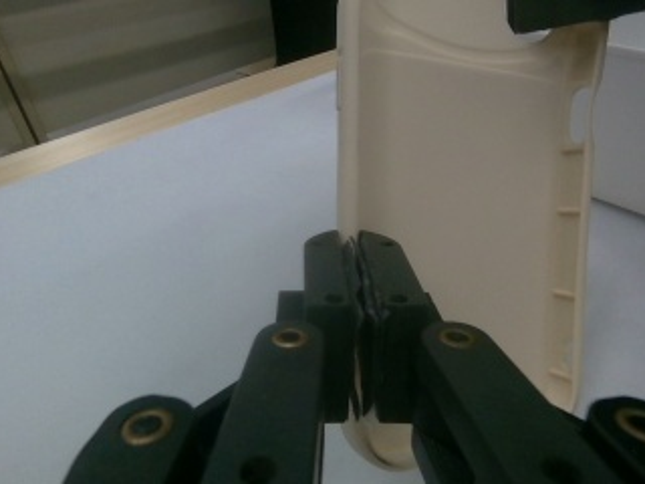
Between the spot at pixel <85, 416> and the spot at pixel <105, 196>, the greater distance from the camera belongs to the spot at pixel <105, 196>.
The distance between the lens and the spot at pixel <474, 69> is 5 in.
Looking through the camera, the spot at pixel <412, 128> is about 5 in away.
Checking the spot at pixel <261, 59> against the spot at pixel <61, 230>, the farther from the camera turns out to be the spot at pixel <261, 59>.
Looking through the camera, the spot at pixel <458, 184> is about 5 in away.
